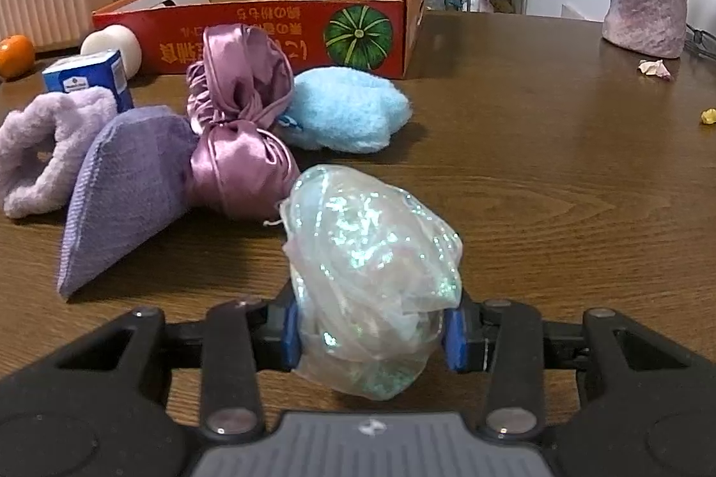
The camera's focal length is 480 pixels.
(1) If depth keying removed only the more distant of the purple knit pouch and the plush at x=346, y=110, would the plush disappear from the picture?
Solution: yes
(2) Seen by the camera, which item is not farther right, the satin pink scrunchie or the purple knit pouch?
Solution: the purple knit pouch
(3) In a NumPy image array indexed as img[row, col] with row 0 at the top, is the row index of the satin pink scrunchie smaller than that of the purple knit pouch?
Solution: yes
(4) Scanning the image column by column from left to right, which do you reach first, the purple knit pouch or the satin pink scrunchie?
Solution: the purple knit pouch
